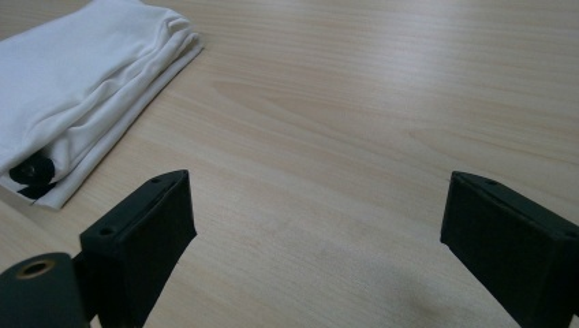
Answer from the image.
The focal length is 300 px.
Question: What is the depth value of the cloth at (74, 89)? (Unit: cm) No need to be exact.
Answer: The depth is 21 cm.

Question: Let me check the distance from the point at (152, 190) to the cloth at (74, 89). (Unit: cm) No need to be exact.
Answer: They're about 18 cm apart.

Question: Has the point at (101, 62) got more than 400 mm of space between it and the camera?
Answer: no

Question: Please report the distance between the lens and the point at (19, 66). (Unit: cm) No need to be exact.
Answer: 23 cm.

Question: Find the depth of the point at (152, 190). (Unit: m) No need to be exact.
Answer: Around 0.08 m.

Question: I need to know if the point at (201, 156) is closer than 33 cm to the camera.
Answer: yes

